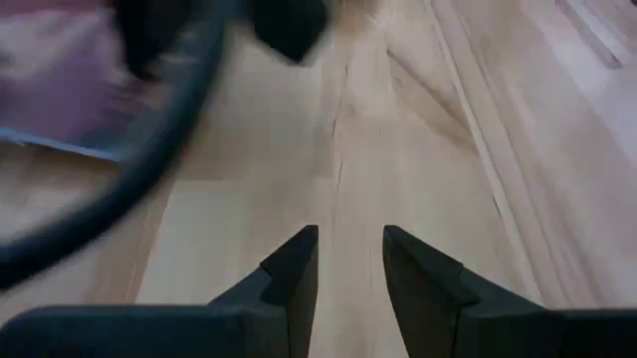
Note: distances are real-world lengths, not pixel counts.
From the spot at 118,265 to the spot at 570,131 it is 29 cm.
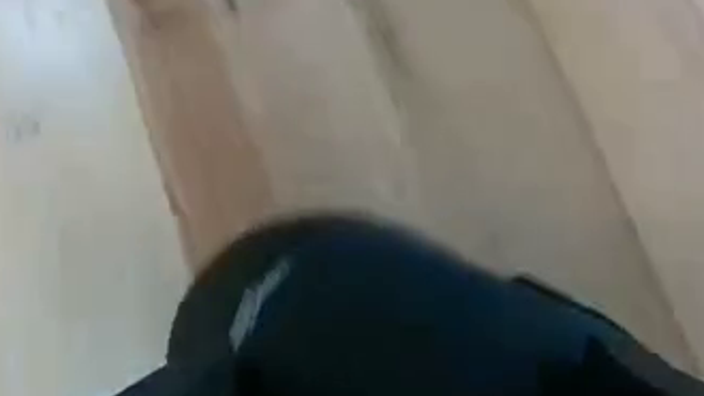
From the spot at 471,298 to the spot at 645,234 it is 5 cm.
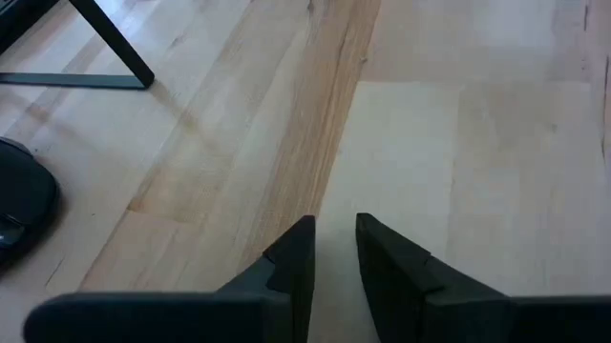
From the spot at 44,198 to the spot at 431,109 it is 18 cm.
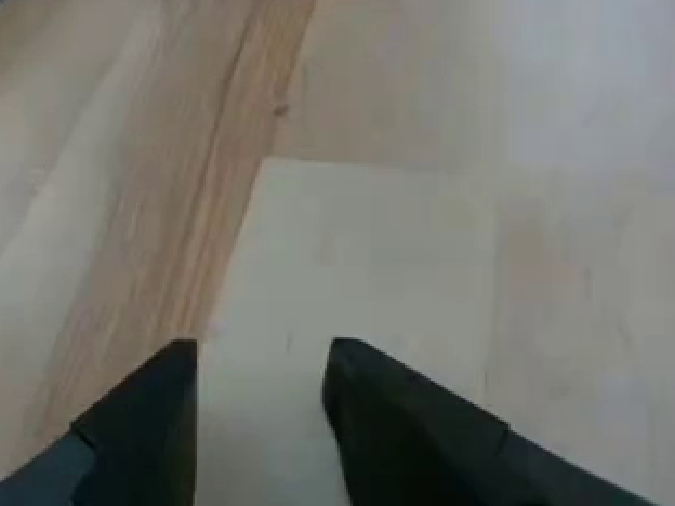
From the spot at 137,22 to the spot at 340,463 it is 13 cm.
